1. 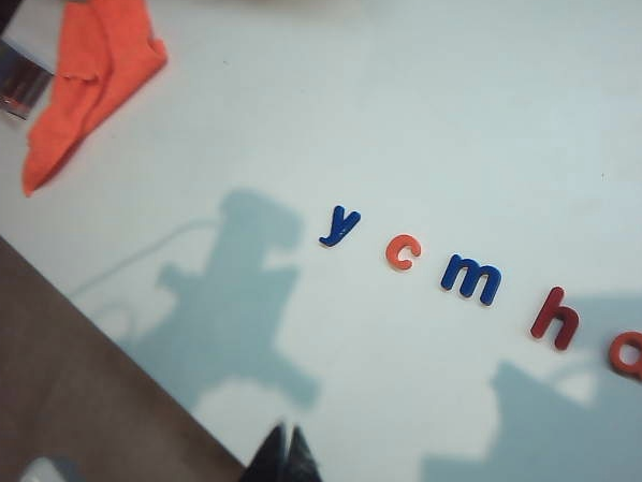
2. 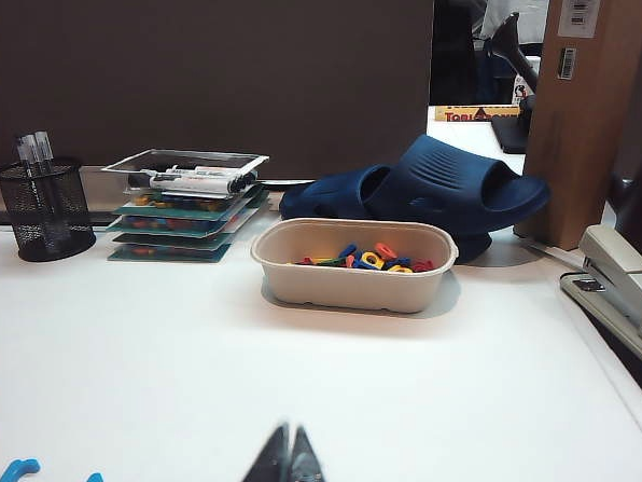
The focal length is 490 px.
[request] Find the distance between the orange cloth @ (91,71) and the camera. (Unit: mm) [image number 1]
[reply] 600 mm
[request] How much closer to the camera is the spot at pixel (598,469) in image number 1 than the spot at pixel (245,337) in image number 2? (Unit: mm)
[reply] 172 mm
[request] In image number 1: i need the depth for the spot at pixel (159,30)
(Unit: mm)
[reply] 580 mm
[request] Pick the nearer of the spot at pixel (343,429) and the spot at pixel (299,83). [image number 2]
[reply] The spot at pixel (343,429)
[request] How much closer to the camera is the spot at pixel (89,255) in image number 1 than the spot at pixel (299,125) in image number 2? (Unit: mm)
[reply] 188 mm
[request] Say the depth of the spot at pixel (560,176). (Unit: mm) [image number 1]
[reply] 299 mm
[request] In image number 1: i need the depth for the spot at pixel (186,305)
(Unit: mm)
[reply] 425 mm
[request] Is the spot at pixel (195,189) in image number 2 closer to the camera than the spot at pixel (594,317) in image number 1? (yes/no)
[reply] No
